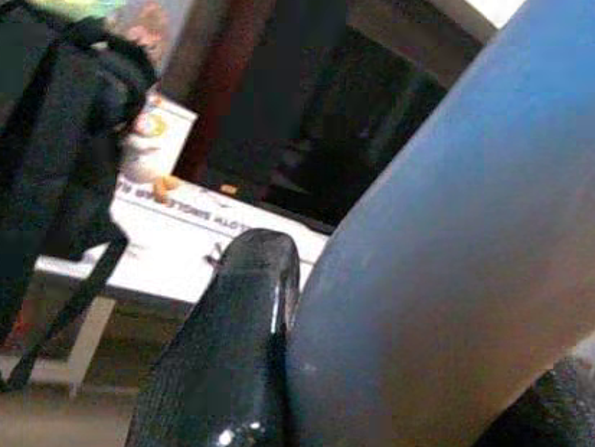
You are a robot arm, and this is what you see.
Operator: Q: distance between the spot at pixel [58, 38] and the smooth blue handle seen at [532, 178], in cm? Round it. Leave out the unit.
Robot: 55
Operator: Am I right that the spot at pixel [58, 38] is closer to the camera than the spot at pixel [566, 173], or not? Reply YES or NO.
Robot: NO
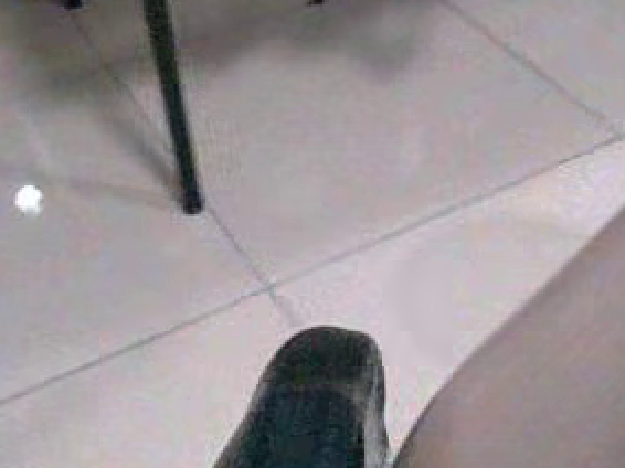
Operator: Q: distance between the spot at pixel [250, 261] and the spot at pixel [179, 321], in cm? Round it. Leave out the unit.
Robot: 11
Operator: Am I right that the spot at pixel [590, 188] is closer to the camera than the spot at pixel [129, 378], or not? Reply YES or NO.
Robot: NO
